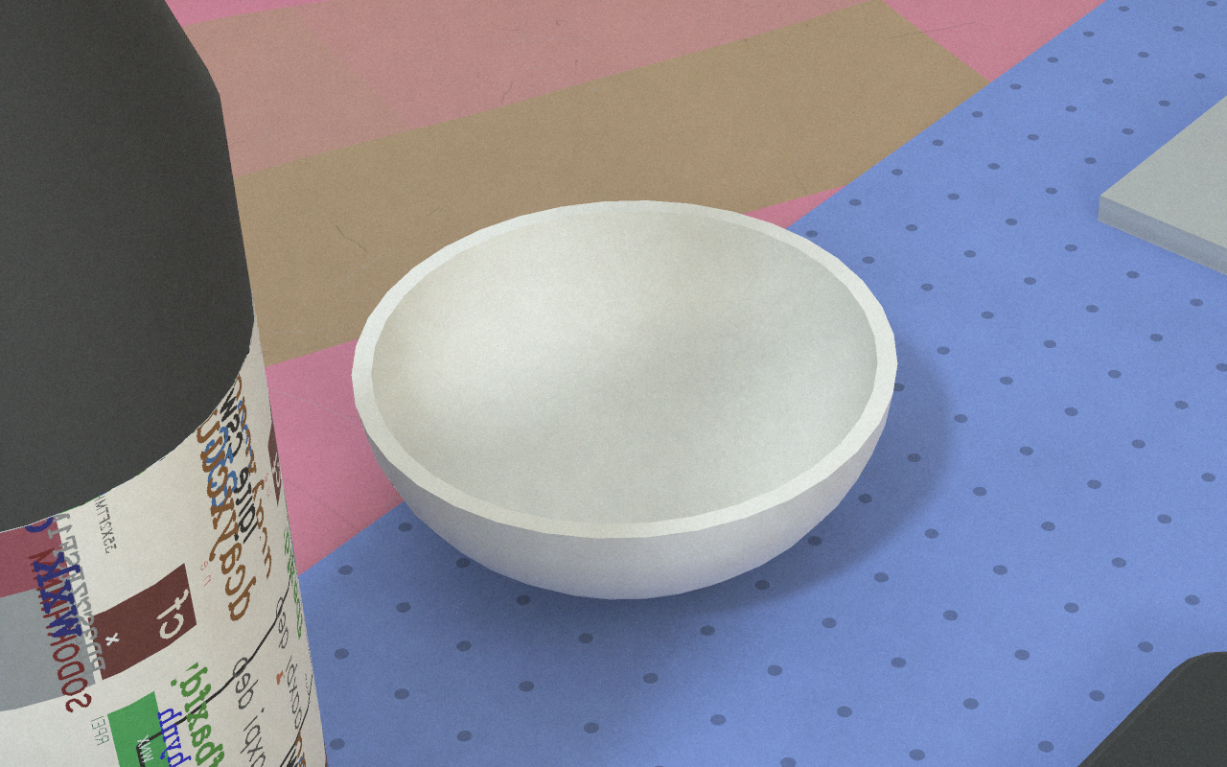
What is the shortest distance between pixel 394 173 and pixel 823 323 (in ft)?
0.373

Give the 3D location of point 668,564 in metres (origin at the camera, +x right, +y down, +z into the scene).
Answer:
(0.008, 0.026, 0.347)

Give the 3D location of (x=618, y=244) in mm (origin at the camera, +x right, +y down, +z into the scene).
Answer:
(1, -23, 407)

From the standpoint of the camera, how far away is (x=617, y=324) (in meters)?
0.410

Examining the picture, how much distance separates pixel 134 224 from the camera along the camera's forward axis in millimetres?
213

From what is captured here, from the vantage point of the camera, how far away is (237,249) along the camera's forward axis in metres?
0.234

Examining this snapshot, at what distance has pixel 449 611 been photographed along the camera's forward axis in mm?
375

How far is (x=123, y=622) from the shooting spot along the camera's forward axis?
232 millimetres

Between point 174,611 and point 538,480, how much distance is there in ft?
0.519

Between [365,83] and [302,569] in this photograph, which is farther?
[365,83]

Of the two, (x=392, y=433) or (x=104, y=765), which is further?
(x=392, y=433)

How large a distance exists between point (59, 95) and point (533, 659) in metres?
0.176

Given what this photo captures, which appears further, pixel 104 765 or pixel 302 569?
pixel 302 569

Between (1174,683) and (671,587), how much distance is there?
73 millimetres

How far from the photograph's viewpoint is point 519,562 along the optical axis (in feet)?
1.152

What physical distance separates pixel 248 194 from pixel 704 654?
152mm

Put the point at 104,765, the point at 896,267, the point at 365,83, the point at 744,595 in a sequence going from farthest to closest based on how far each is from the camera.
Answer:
1. the point at 365,83
2. the point at 896,267
3. the point at 744,595
4. the point at 104,765

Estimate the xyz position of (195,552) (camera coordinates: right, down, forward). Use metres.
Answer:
(-0.040, 0.016, 0.235)

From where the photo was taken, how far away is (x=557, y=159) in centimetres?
47.2

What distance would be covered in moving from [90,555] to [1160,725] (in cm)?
17.2

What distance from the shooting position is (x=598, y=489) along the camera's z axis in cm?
38.9

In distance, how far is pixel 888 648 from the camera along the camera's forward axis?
365mm

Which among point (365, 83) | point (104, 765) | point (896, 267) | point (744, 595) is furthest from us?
point (365, 83)
